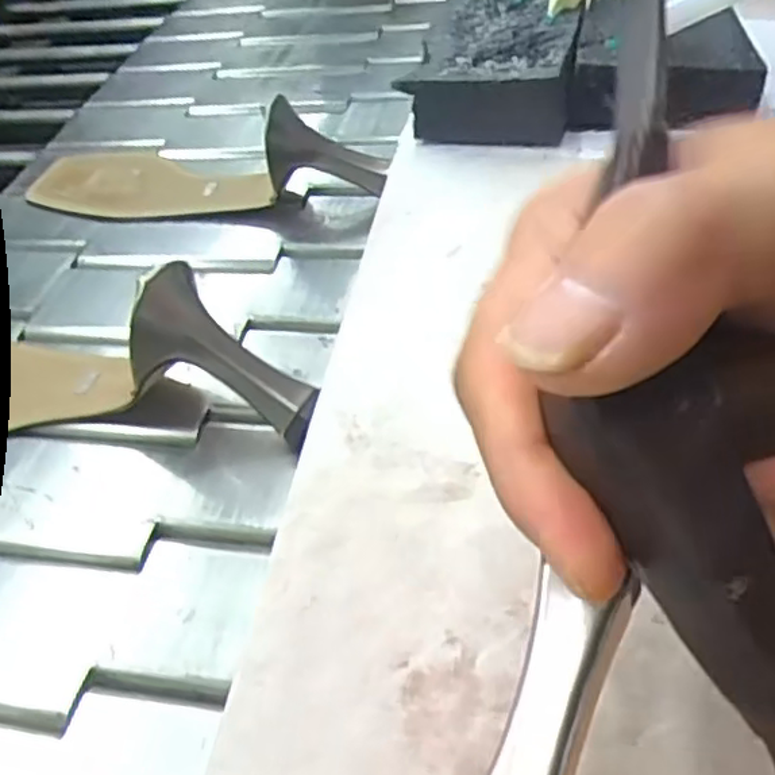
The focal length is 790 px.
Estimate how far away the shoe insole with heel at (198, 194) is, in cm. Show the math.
Edge pixels: (27, 201), (388, 159)
Actual span ≈ 22.4 cm
Span in the image = sqrt((388 - 27)^2 + (201 - 159)^2) = 363 px
Depth = focal length * actual span / span in the image = 790 * 22.4 / 363 = 48.7 cm
